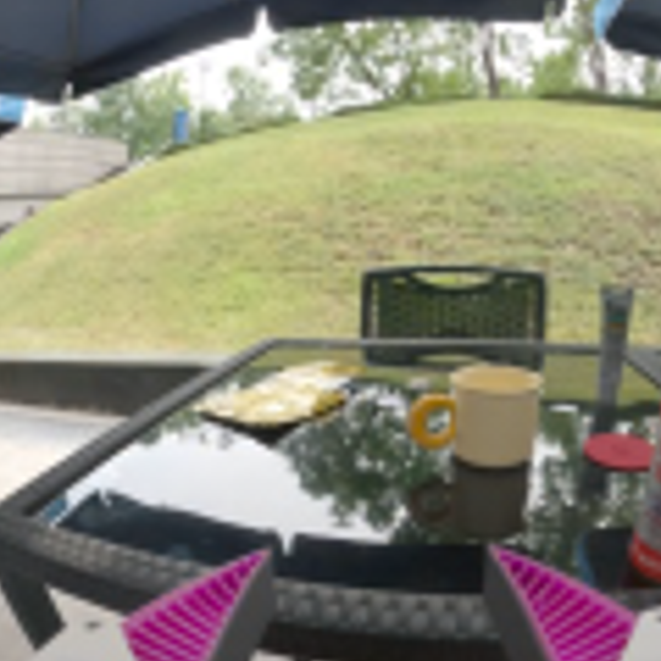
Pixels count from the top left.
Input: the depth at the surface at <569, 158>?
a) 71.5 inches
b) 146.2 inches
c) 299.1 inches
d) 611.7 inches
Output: b) 146.2 inches
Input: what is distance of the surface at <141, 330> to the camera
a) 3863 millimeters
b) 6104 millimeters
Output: a) 3863 millimeters
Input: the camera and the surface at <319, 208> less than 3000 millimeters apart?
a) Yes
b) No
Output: b) No
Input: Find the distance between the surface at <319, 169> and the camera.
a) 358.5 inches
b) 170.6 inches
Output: b) 170.6 inches
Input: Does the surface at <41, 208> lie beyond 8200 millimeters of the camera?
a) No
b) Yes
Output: a) No
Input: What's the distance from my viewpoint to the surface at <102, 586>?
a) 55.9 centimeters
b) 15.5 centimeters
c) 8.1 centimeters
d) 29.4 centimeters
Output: d) 29.4 centimeters
